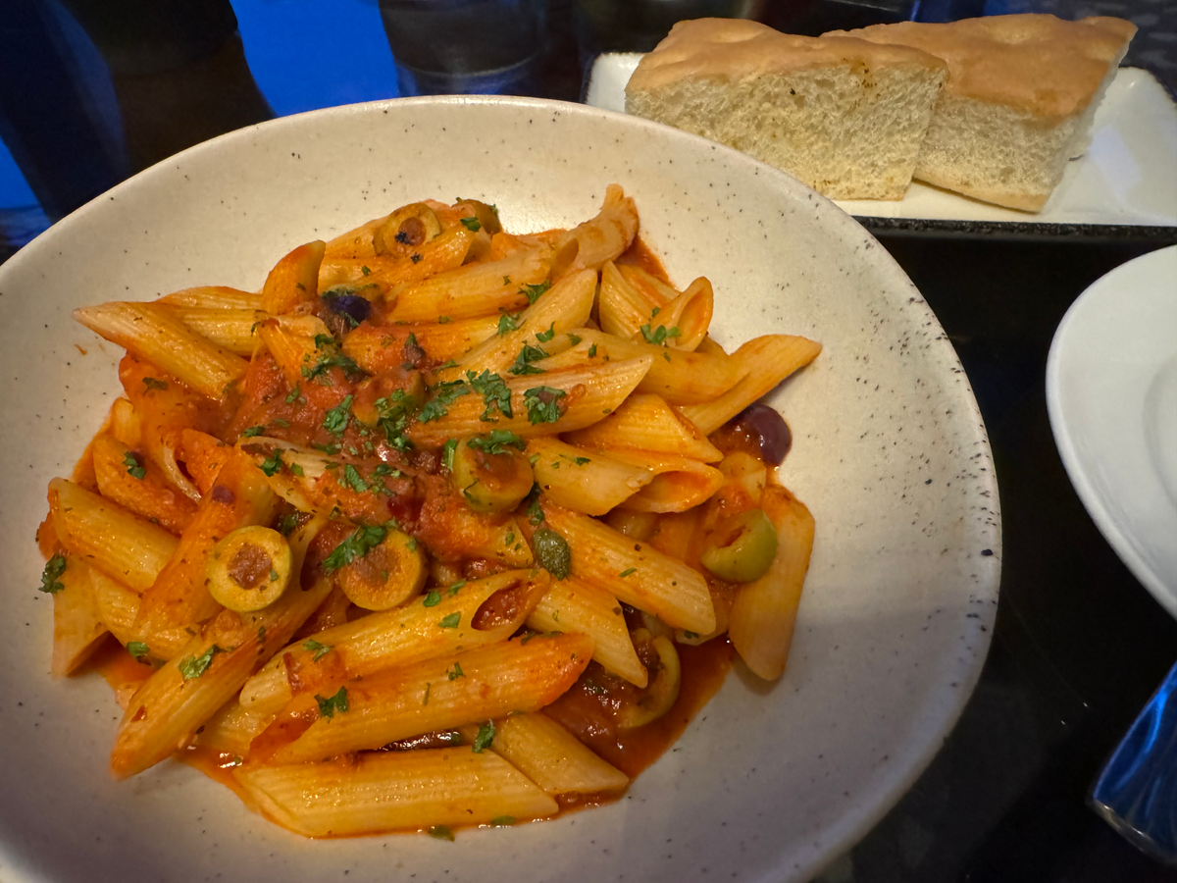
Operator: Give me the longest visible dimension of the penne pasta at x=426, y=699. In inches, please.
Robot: 2.0 inches
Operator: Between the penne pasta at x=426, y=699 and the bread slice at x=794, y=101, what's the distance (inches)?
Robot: 6.9 inches
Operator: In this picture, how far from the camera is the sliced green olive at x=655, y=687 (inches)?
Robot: 5.3 inches
